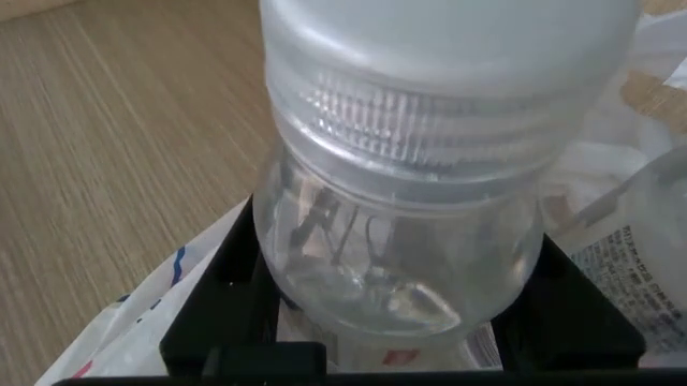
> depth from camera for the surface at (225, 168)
9 in
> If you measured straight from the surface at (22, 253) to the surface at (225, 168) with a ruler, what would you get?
5 in
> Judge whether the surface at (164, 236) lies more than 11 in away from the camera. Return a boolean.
false
